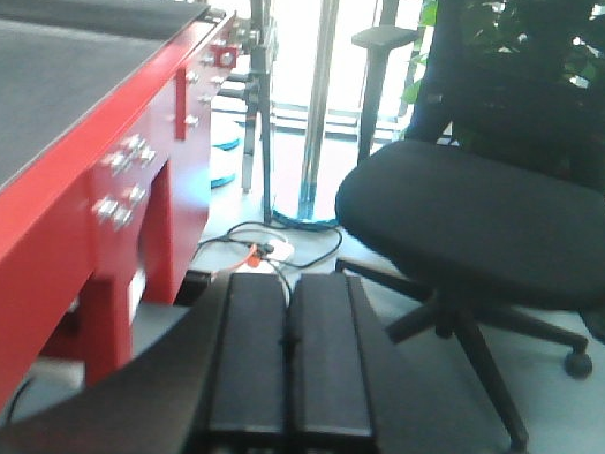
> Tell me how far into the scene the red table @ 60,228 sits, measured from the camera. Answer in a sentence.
From the look of it, the red table @ 60,228 is 354 mm from the camera.
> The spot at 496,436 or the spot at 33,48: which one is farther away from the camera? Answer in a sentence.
When the spot at 496,436 and the spot at 33,48 are compared by camera distance, the farther is the spot at 496,436.
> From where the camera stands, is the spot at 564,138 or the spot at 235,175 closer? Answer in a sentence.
Comparing the spot at 564,138 with the spot at 235,175, the nearer to the camera is the spot at 564,138.
